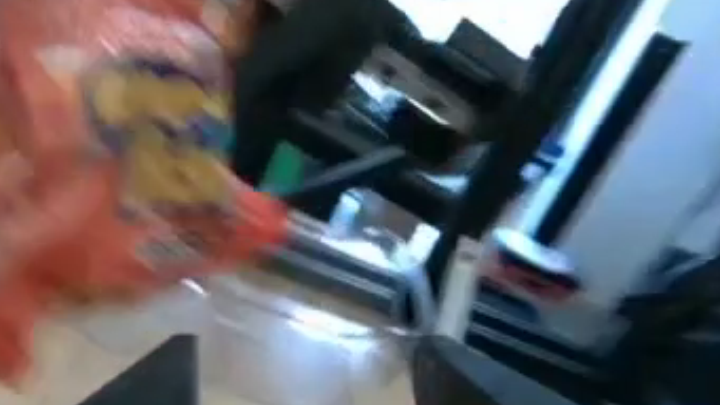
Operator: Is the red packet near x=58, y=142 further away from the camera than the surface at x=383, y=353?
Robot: No
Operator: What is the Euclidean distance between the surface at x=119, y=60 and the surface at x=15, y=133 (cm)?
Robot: 3.2
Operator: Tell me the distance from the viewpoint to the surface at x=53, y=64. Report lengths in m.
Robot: 0.156
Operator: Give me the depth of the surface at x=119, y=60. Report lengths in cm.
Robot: 16.7
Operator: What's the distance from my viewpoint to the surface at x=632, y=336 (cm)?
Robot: 80.4
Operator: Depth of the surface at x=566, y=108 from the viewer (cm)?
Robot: 64.1
